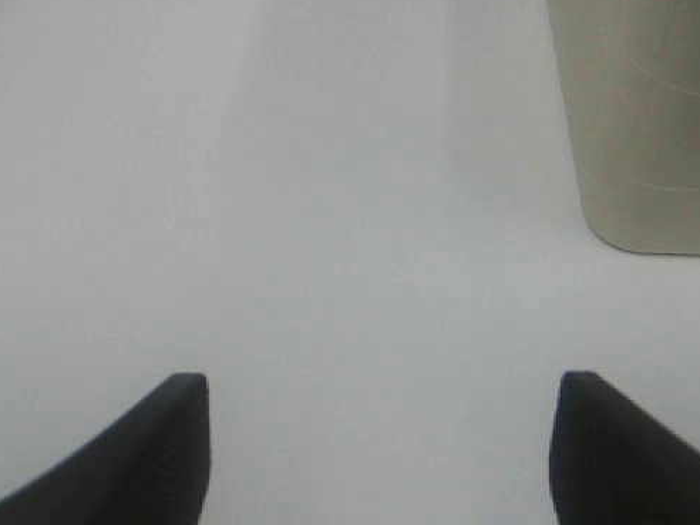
Is it more than 0.4m from the camera to point (x=387, y=98)?
(A) Yes (B) No
Answer: A
How far would I have to move to get from point (x=619, y=296) to the white table at (x=280, y=207) in a straight line?
(A) 0.382m (B) 0.213m
Answer: B
If I'm looking through this camera, how far away is point (x=619, y=296)?
(A) 0.665m (B) 0.408m
Answer: B
Checking: how far is point (x=160, y=517) from my camera right now?
(A) 0.051m (B) 0.098m (C) 0.190m (D) 0.369m
Answer: B
1.1m: is the white table at (x=280, y=207) farther than that from the camera?
(A) Yes (B) No
Answer: B
How far does point (x=124, y=369) lie from the point of view of this shot?
(A) 0.227m (B) 0.390m (C) 0.670m (D) 0.132m
Answer: B
Depth to point (x=585, y=464), please.
(A) 0.106m (B) 0.043m (C) 0.067m
Answer: A
Say how far point (x=160, y=517) is from point (x=529, y=59).
(A) 0.506m (B) 0.303m (C) 0.182m
Answer: A
